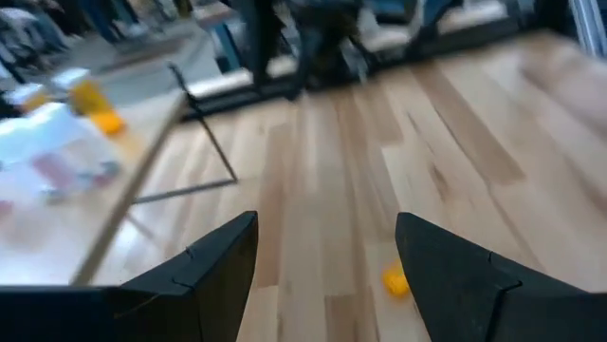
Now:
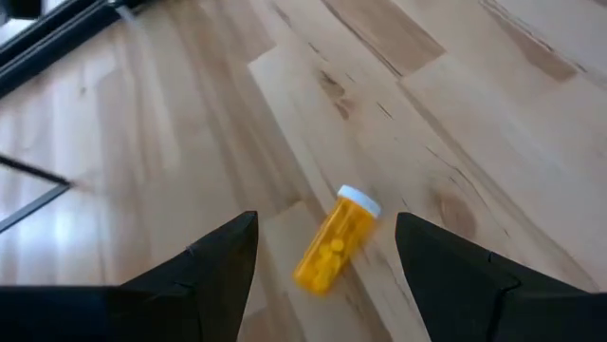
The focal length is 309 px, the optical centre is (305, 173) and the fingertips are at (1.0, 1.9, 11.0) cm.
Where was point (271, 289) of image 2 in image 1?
[361, 283]
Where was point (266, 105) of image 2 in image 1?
[388, 175]
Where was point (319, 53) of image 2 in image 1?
[434, 156]
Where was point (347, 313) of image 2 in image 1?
[411, 317]
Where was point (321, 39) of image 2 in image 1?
[438, 147]
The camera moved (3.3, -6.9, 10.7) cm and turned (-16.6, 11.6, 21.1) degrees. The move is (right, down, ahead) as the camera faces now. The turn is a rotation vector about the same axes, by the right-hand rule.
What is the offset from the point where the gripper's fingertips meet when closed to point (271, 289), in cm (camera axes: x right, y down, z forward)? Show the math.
Match in image 1: (361, 283)
Lens distortion: small
Without the rotation = (361, 283) rotated by (16.6, -11.6, -21.1) degrees = (315, 175)
Disparity in y = 175 - 289 = -114 px
Pixels from centre = 175 - 173 = 2 px
Depth = (focal length * move down - pixels from centre * move ahead) / disparity = (309 * (-6.9) - 2 * 10.7) / (-114) = (-2132.1 - 21.4) / (-114) = -2153.5 / (-114) = 18.9 cm
Right of the camera = (x - centre x) * depth / focal length = (271 - 305) * 18.9 / 309 = -2.1 cm
Down from the camera = (y - centre y) * depth / focal length = (289 - 173) * 18.9 / 309 = 7.1 cm
Offset = (right, down, depth) - fingertips = (-2.1, 7.1, 18.9) - (1.0, 1.9, 11.0) = (-3.1, 5.2, 7.9) cm
If I closed now, would that point be between the fingertips? no
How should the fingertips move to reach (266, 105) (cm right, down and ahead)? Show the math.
Match in image 1: (388, 175)
Lens distortion: small
Without the rotation = (388, 175) rotated by (16.6, -11.6, -21.1) degrees = (305, 66)
Disparity in x = 305 - 266 = 39 px
Pixels from centre = 305 - 305 = 0 px
Depth = (focal length * move right - pixels from centre * move ahead) / disparity = (309 * 3.3 - 0 * 10.7) / 39 = (1019.7 - 0) / 39 = 1019.7 / 39 = 26.1 cm
Right of the camera = (x - centre x) * depth / focal length = (266 - 305) * 26.1 / 309 = -3.3 cm
Down from the camera = (y - centre y) * depth / focal length = (105 - 173) * 26.1 / 309 = -5.7 cm
Offset = (right, down, depth) - fingertips = (-3.3, -5.7, 26.1) - (1.0, 1.9, 11.0) = (-4.3, -7.6, 15.1) cm
If I closed now, would that point be between the fingertips? no
